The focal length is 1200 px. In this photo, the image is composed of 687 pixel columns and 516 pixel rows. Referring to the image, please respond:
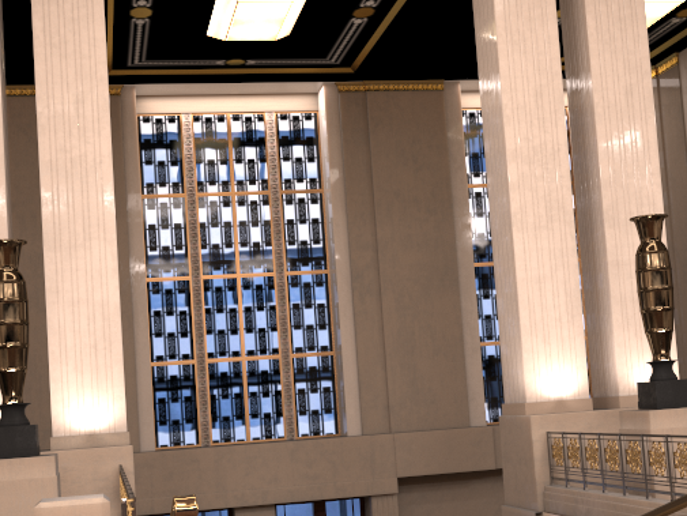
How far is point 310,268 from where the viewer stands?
64.3 feet

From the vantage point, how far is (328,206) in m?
19.5

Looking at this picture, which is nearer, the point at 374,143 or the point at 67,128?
the point at 67,128

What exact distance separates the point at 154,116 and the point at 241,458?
568 cm

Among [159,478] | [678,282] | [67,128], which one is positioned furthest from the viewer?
[678,282]

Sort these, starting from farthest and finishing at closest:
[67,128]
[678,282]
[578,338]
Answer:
1. [678,282]
2. [578,338]
3. [67,128]

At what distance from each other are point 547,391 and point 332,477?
6558 millimetres

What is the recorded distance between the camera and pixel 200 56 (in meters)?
18.0

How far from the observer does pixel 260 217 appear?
19.5m

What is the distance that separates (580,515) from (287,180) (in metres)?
9.94

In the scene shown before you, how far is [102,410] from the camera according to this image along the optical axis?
37.6 feet

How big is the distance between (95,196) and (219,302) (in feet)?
24.9

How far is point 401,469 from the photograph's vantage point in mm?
18425

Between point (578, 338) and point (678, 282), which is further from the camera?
point (678, 282)

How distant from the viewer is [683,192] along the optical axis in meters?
19.0

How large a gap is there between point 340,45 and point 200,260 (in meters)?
4.11

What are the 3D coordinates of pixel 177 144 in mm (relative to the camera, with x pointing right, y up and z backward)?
(-2674, 1812, -19421)

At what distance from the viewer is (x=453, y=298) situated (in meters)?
19.3

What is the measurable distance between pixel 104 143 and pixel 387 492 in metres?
8.59

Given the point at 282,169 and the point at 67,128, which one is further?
the point at 282,169

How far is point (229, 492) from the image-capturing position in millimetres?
17859

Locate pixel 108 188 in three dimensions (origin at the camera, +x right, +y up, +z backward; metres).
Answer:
(-2.30, 0.67, -11.77)

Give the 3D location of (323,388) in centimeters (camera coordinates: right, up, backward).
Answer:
(-33, -212, -1937)
